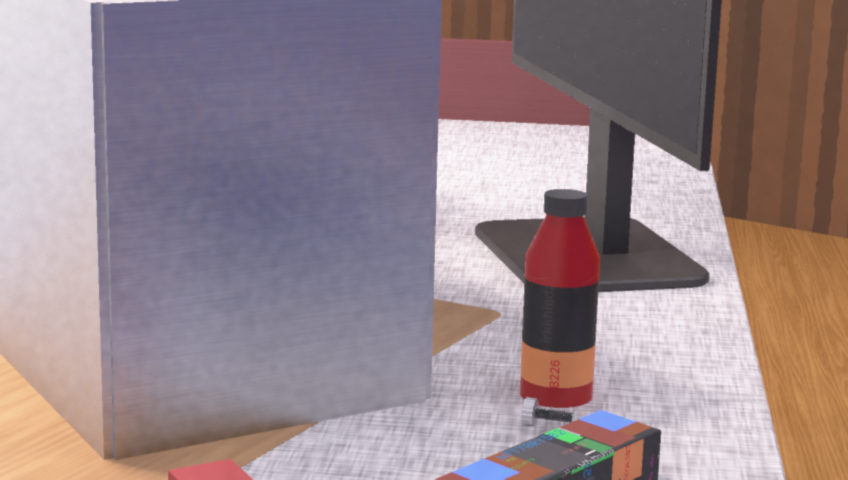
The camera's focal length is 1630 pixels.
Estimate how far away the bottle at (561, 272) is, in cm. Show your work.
Actual size ≈ 15.4 cm
Opposite edges: (555, 407), (566, 189)
Apparent size = √((566 − 555)² + (407 − 189)²) = 218 px
Depth = focal length × actual size ÷ apparent size = 1630 × 15.4 ÷ 218 = 115.1 cm
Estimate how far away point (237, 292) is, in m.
1.053
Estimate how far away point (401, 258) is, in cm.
111.1
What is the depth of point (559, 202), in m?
1.118
